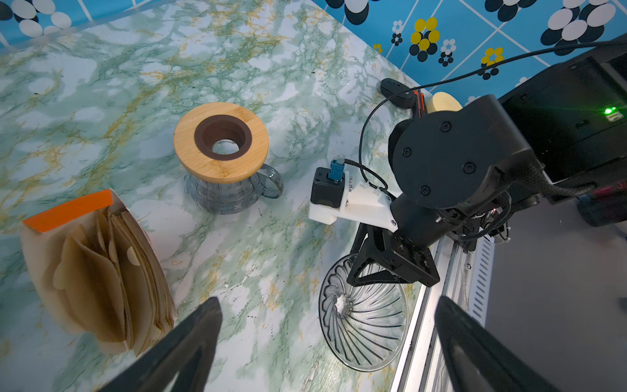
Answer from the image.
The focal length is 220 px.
From the lens, the orange-tagged packet at x=98, y=278 is about 19.2 centimeters away.
From the lens, the dripper at x=362, y=315 is about 30.0 centimeters away.
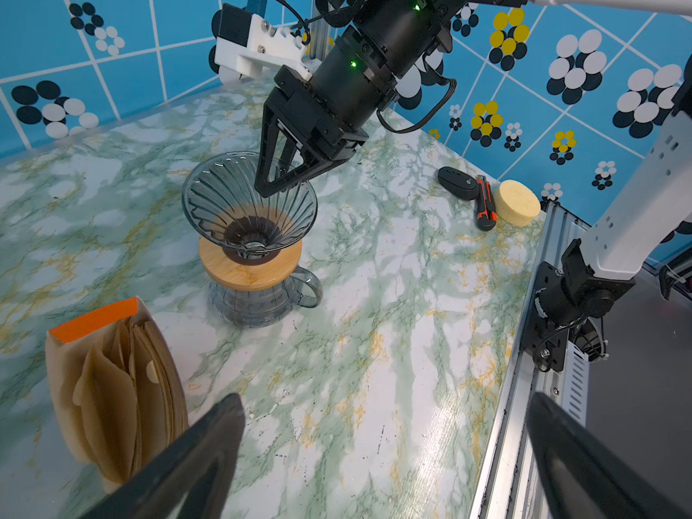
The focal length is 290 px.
From the lens, the spot at pixel x=164, y=66 is about 55.0 centimeters away.
From the lens, the spot at pixel x=491, y=39 is about 54.9 centimeters away.
